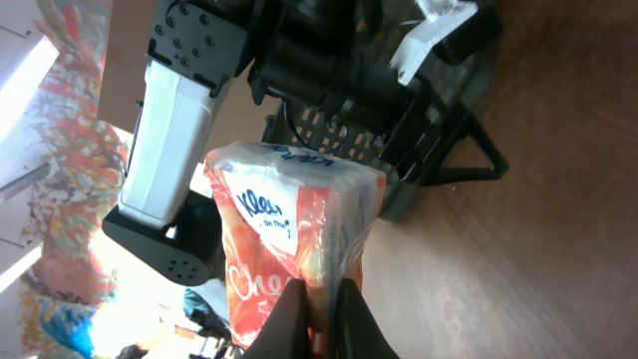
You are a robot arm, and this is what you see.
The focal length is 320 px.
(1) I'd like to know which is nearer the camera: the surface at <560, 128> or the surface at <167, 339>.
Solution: the surface at <560, 128>
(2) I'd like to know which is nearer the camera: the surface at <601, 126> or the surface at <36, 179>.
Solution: the surface at <601, 126>
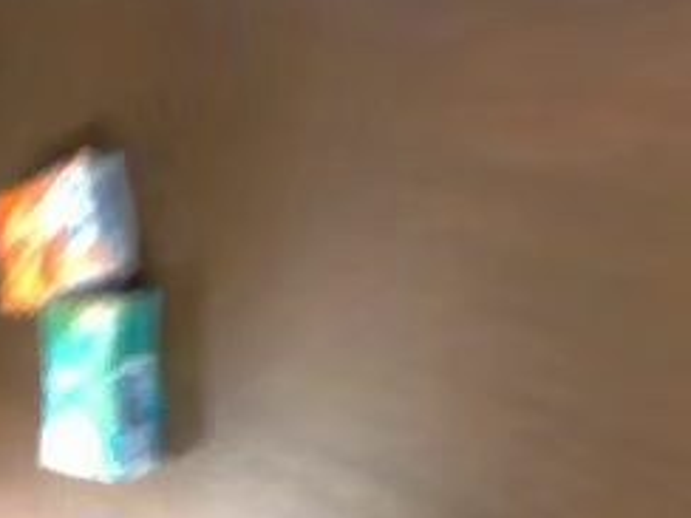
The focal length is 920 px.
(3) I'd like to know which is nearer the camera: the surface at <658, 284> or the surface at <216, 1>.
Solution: the surface at <658, 284>
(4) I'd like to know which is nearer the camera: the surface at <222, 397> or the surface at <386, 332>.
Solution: the surface at <386, 332>
